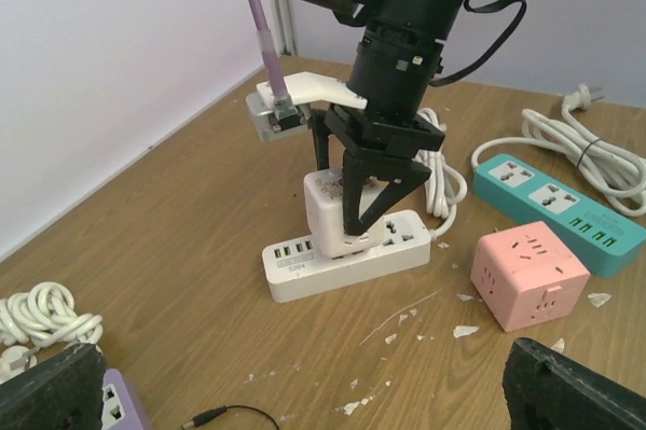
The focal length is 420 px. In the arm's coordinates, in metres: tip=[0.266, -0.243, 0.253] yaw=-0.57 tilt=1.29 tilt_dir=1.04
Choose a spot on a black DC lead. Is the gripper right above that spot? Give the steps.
Black DC lead: at (205, 418)
Where the gripper would land: below the image
Error right in the image ≈ -0.110 m
Error up in the image ≈ 0.091 m
Image right, in the arm's axes = (cos(yaw), sin(yaw)) = (cos(-0.57), sin(-0.57)) = (0.842, -0.540)
Image up, in the arm's axes = (-sin(yaw), cos(yaw)) = (0.540, 0.842)
Move = error right × image right + error up × image up = -0.110 × (0.842, -0.540) + 0.091 × (0.540, 0.842) = (-0.043, 0.136) m
Goal = tip + move = (0.266, -0.243) + (-0.043, 0.136) = (0.223, -0.107) m
Length of the move = √((-0.043)² + 0.136²) = 0.143 m
Lined up (within 0.02 m)? 0.143 ≥ 0.02, so no
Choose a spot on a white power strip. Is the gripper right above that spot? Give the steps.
White power strip: at (387, 252)
Where the gripper would land: below the image
Error right in the image ≈ 0.051 m
Error up in the image ≈ 0.218 m
Image right, in the arm's axes = (cos(yaw), sin(yaw)) = (cos(-0.57), sin(-0.57)) = (0.842, -0.540)
Image up, in the arm's axes = (-sin(yaw), cos(yaw)) = (0.540, 0.842)
Move = error right × image right + error up × image up = 0.051 × (0.842, -0.540) + 0.218 × (0.540, 0.842) = (0.161, 0.156) m
Goal = tip + move = (0.266, -0.243) + (0.161, 0.156) = (0.427, -0.087) m
Length of the move = √(0.161² + 0.156²) = 0.224 m
Lined up (within 0.02 m)? 0.224 ≥ 0.02, so no
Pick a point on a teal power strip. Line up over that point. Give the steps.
Teal power strip: at (560, 198)
Where the gripper would land: below the image
Error right in the image ≈ 0.223 m
Error up in the image ≈ 0.264 m
Image right, in the arm's axes = (cos(yaw), sin(yaw)) = (cos(-0.57), sin(-0.57)) = (0.842, -0.540)
Image up, in the arm's axes = (-sin(yaw), cos(yaw)) = (0.540, 0.842)
Move = error right × image right + error up × image up = 0.223 × (0.842, -0.540) + 0.264 × (0.540, 0.842) = (0.330, 0.102) m
Goal = tip + move = (0.266, -0.243) + (0.330, 0.102) = (0.596, -0.141) m
Length of the move = √(0.330² + 0.102²) = 0.345 m
Lined up before the move (within 0.02 m)? 0.345 ≥ 0.02, so no
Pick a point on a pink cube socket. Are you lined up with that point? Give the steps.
Pink cube socket: at (527, 274)
Where the gripper would land: below the image
Error right in the image ≈ 0.146 m
Error up in the image ≈ 0.158 m
Image right, in the arm's axes = (cos(yaw), sin(yaw)) = (cos(-0.57), sin(-0.57)) = (0.842, -0.540)
Image up, in the arm's axes = (-sin(yaw), cos(yaw)) = (0.540, 0.842)
Move = error right × image right + error up × image up = 0.146 × (0.842, -0.540) + 0.158 × (0.540, 0.842) = (0.208, 0.054) m
Goal = tip + move = (0.266, -0.243) + (0.208, 0.054) = (0.474, -0.189) m
Length of the move = √(0.208² + 0.054²) = 0.215 m
Lined up (within 0.02 m)? 0.215 ≥ 0.02, so no
